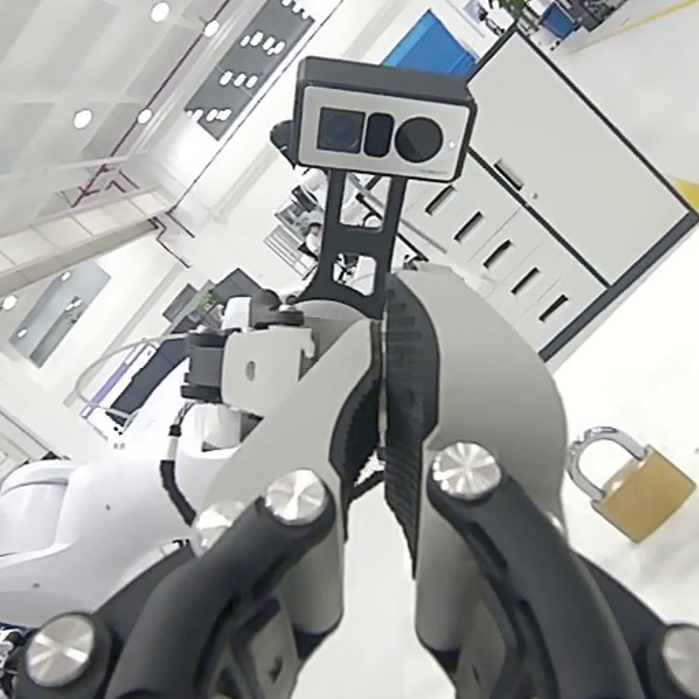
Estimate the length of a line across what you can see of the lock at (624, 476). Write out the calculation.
True span ≈ 4.2 cm
Edges: (596, 510), (650, 447)
Span in pixels = √((650 - 596)² + (510 - 447)²) = 83 px
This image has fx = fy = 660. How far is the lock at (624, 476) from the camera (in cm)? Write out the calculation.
Depth = focal length · true span / span in pixels = 660 · 4.2 / 83 = 33.4 cm
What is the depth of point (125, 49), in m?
5.548
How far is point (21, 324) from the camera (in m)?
5.850
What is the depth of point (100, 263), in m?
5.797
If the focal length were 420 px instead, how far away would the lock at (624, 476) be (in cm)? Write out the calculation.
Depth = focal length · true span / span in pixels = 420 · 4.2 / 83 = 21.3 cm
